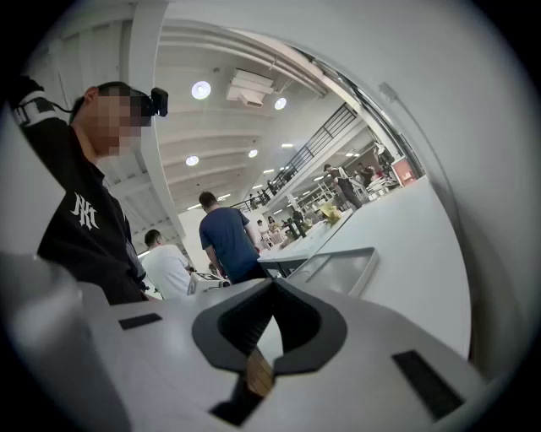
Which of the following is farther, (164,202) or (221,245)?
(164,202)

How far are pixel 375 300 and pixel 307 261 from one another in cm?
39.8

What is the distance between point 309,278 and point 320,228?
2.374ft

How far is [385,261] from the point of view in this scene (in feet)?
0.941

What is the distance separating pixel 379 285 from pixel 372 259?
0.291 ft

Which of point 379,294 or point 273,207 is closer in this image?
point 379,294

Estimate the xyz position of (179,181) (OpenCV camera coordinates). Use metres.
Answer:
(-3.778, -1.392, 4.473)

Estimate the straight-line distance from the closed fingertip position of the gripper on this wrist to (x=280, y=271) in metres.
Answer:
1.039

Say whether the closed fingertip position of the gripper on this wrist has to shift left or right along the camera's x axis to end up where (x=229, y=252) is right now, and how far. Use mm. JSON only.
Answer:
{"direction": "left", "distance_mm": 444}

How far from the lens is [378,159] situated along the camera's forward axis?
8.584 ft

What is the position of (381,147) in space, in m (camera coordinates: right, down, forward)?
(2.841, -1.782, 2.465)

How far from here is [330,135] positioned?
3946 mm

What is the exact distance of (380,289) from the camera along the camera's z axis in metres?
0.217

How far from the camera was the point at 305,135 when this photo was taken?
15.456 ft

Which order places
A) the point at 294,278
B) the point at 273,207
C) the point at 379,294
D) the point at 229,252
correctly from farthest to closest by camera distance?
the point at 273,207
the point at 229,252
the point at 294,278
the point at 379,294

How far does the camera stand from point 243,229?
147.2 centimetres

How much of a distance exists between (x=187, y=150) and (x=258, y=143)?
2.929m

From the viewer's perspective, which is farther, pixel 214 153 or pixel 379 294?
pixel 214 153

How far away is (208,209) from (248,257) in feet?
2.409

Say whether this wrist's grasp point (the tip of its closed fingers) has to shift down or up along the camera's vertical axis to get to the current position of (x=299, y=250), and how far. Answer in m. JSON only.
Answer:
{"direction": "down", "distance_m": 0.186}

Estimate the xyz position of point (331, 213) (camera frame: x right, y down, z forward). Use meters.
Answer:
(0.523, -0.016, 1.058)

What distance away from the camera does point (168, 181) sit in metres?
4.256

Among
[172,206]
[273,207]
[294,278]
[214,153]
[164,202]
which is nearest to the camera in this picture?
[294,278]

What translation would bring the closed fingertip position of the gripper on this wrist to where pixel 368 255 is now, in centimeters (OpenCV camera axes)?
(32.3, 7.6, 24.2)

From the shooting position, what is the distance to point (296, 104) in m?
3.831

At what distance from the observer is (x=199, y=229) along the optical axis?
1.332 m

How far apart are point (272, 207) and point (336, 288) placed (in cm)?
570.7
